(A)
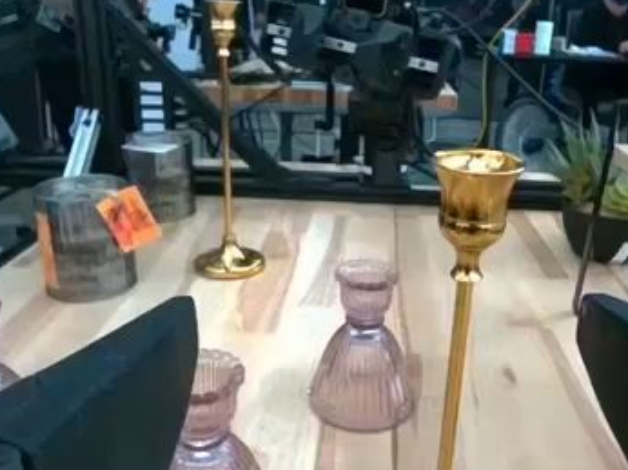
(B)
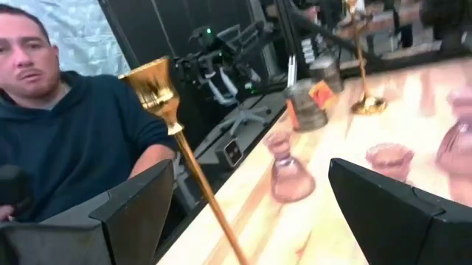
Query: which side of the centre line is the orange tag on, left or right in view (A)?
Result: left
